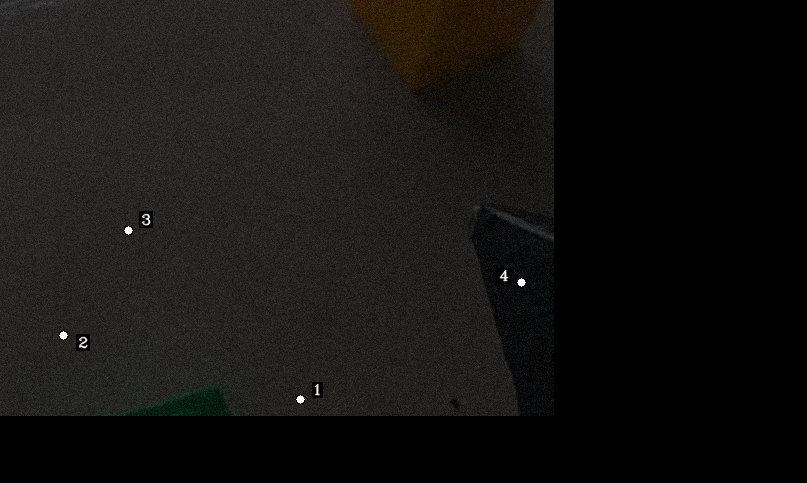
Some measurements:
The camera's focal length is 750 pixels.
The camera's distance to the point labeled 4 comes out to ten centimetres.
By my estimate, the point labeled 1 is fifteen centimetres from the camera.
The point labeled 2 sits sixteen centimetres from the camera.
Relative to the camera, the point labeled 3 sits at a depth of seventeen centimetres.
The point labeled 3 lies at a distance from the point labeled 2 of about three centimetres.
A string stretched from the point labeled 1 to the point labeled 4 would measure seven centimetres.
